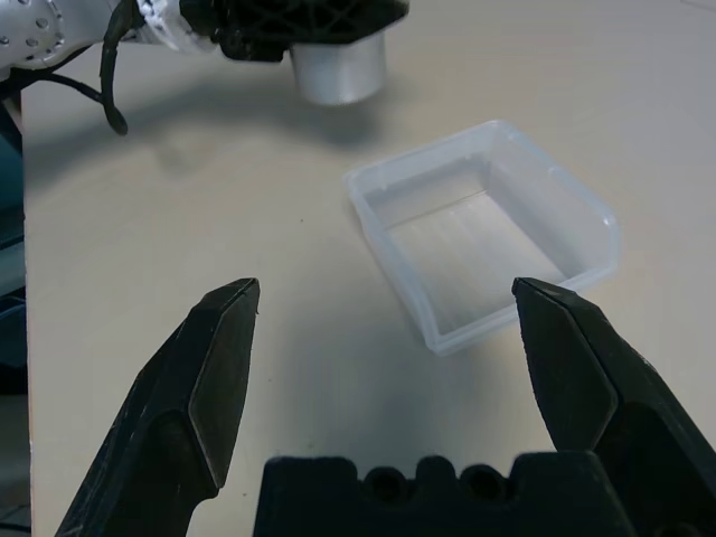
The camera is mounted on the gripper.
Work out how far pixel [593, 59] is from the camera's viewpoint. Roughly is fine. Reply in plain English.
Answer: Pixel [593, 59] appears at a camera distance of 378 mm.
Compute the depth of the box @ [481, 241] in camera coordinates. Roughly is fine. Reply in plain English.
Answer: Looking through the camera, the box @ [481, 241] is about 259 mm away.
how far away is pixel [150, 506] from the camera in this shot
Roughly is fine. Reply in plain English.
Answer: The picture puts pixel [150, 506] at a depth of 68 mm.
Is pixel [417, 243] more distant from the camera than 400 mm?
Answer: no
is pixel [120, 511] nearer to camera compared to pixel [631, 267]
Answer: yes
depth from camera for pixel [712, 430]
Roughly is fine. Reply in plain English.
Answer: From the viewpoint of this photo, pixel [712, 430] is 181 mm away.
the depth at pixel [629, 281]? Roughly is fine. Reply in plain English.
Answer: The camera's distance to pixel [629, 281] comes out to 232 mm.
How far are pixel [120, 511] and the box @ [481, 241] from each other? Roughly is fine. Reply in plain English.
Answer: The Euclidean distance from pixel [120, 511] to the box @ [481, 241] measures 232 mm.
